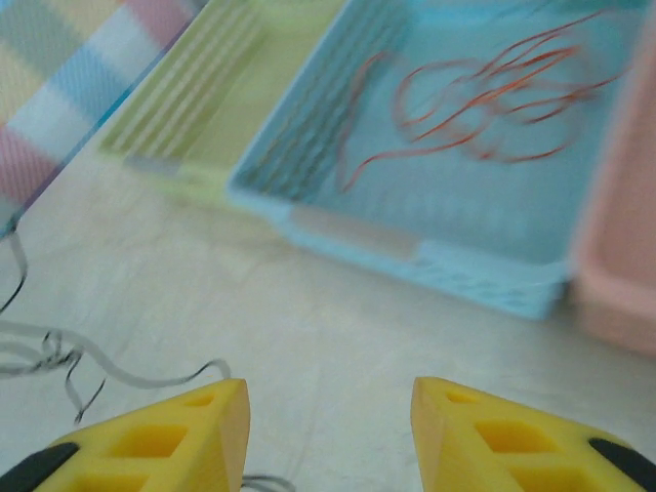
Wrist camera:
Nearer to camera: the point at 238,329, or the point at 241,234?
the point at 238,329
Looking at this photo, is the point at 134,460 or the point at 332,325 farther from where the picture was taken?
the point at 332,325
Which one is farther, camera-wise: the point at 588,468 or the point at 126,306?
the point at 126,306
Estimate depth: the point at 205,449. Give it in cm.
6.5 cm
